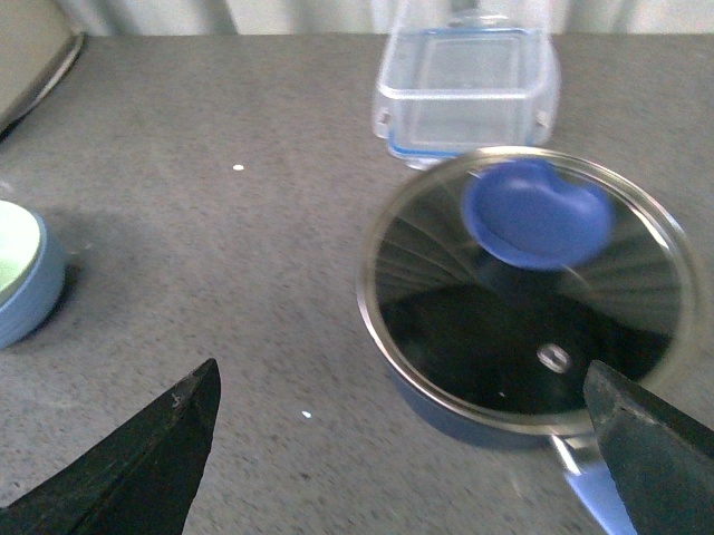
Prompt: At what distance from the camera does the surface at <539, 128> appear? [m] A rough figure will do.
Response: 0.39 meters

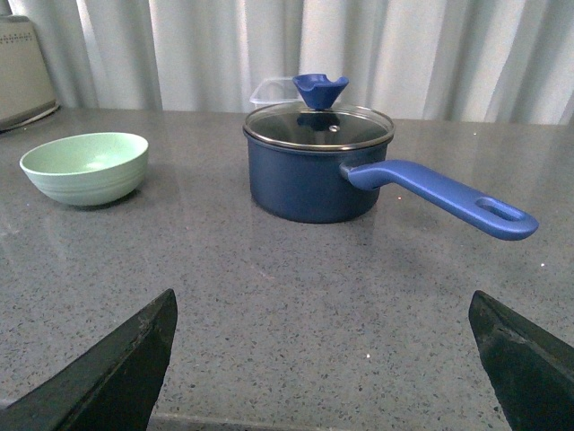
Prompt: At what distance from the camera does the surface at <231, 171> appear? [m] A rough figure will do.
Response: 0.52 meters

